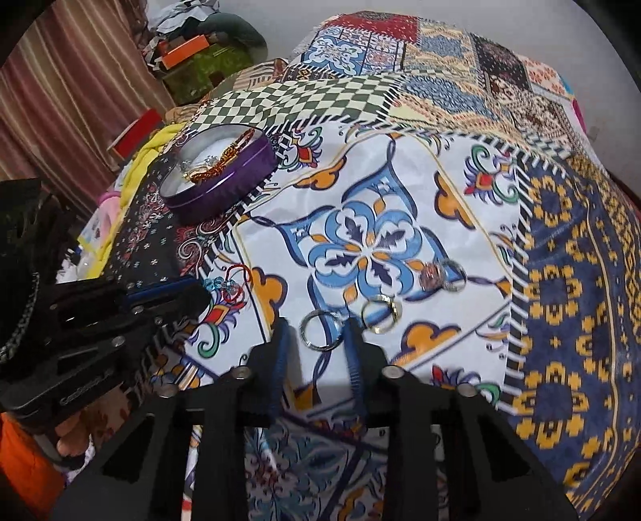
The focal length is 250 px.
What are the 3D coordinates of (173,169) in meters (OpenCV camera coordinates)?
(-0.124, -0.085, 0.185)

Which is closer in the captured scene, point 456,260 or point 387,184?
point 456,260

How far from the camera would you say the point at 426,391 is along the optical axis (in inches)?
2.60

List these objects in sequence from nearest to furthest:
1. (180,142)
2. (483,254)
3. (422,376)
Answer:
(422,376) → (483,254) → (180,142)

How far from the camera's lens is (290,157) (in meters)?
0.194

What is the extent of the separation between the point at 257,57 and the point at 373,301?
73.37 inches

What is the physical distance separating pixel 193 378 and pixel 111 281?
90 mm

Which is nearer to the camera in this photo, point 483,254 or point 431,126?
point 483,254

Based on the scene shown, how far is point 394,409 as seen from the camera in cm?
6.3

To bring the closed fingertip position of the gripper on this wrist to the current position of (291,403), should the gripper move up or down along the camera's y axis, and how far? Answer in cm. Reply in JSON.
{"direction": "down", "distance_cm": 3.0}

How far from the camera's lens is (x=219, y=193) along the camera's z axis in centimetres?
17.2

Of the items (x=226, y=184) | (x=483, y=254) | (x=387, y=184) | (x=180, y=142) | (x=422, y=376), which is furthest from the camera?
(x=180, y=142)

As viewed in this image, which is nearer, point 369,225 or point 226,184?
point 369,225

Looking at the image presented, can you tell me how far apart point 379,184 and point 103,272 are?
0.344m

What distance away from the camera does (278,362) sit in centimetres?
9.0

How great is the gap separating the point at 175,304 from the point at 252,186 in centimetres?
11.1

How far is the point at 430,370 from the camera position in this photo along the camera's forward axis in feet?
0.337

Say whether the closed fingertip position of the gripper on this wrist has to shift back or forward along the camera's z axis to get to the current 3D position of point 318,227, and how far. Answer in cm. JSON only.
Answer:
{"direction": "forward", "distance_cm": 2.8}

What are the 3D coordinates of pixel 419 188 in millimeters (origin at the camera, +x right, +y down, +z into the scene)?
(68, -49, 142)

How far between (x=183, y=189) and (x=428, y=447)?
20.5cm

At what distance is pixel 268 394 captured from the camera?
7.2cm

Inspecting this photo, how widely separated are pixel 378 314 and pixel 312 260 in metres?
0.050

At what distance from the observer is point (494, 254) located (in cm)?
12.3

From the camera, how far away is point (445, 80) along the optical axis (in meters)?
0.223

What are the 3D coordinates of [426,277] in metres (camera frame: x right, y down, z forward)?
(0.064, 0.007, 0.130)

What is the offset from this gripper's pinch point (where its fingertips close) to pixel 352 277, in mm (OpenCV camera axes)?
(21, -30, 7)

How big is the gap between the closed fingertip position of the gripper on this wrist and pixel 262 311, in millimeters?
31
